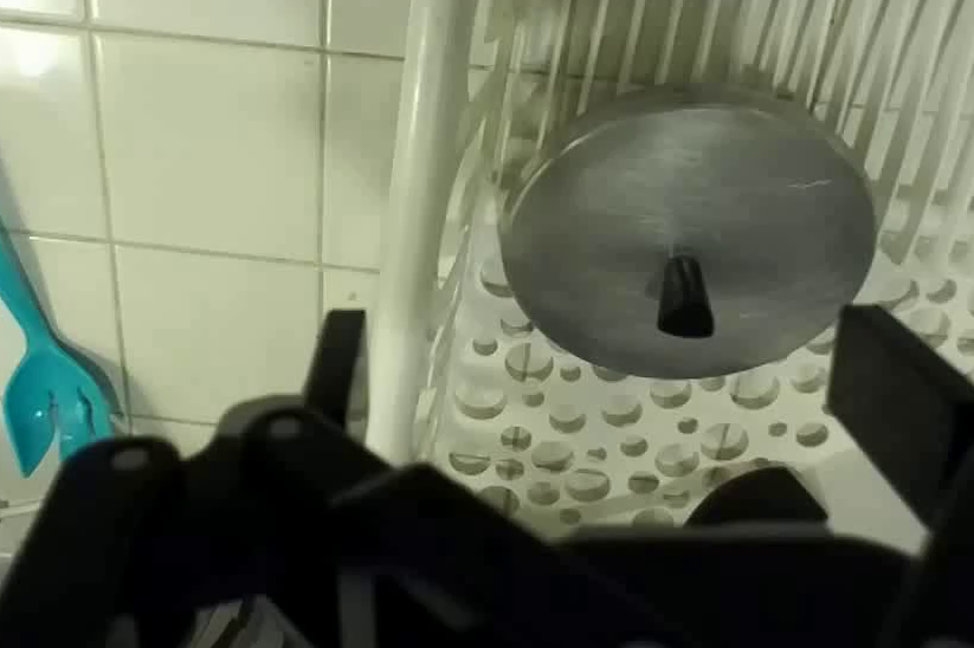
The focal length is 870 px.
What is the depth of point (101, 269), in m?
0.467
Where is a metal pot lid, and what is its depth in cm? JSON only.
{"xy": [691, 202], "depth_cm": 35.9}
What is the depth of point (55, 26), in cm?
41.2
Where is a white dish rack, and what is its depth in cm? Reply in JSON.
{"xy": [424, 155], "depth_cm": 30.4}
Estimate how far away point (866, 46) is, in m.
0.378
